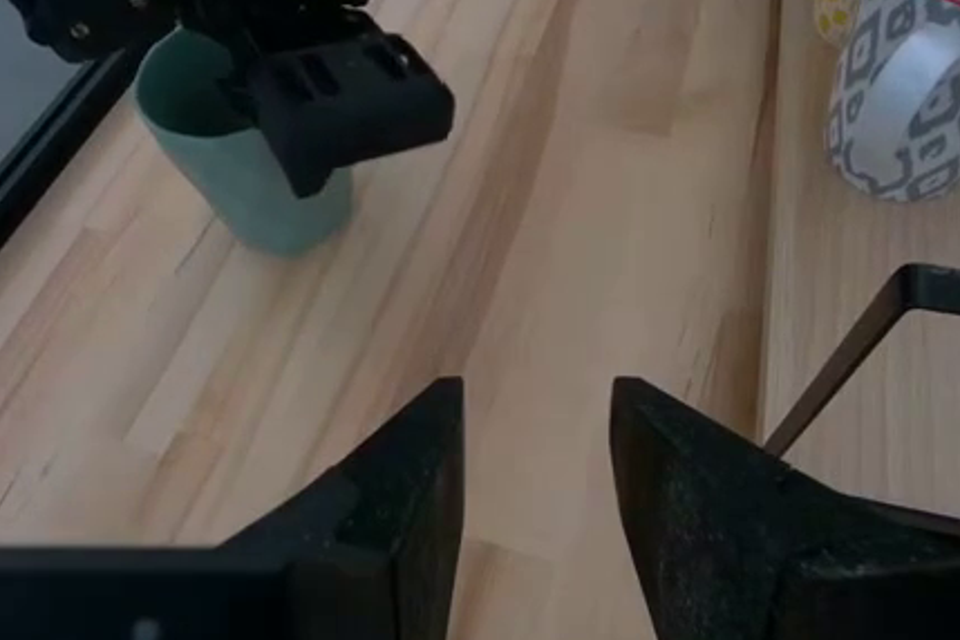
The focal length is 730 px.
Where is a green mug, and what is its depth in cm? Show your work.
Pixel: (283, 224)
Edge pixels: (144, 60), (326, 235)
Size in pixels = √((326 − 144)² + (235 − 60)²) = 252 px
Actual size ≈ 11.6 cm
Distance from the camera = focal length × actual size / size in pixels = 730 × 11.6 / 252 = 33.6 cm
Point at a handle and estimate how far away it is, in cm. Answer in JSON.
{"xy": [934, 48], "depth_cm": 23.9}
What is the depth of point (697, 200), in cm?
38.6
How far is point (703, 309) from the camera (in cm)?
35.2
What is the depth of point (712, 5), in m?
0.47
